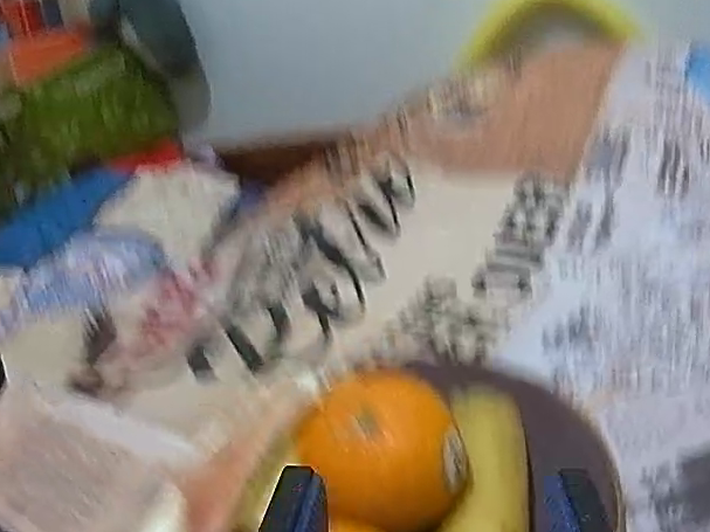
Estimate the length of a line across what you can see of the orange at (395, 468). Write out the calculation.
Actual size ≈ 6.6 cm
Opposite edges: (342, 381), (432, 529)
Apparent size = √((432 − 342)² + (529 − 381)²) = 173 px
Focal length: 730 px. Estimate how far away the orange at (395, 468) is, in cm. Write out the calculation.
Distance = focal length × actual size / apparent size = 730 × 6.6 / 173 = 27.8 cm
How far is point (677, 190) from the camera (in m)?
0.534
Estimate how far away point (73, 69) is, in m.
1.450
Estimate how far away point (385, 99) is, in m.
1.631
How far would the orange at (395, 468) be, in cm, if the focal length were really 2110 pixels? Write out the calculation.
Distance = focal length × actual size / apparent size = 2110 × 6.6 / 173 = 80.5 cm
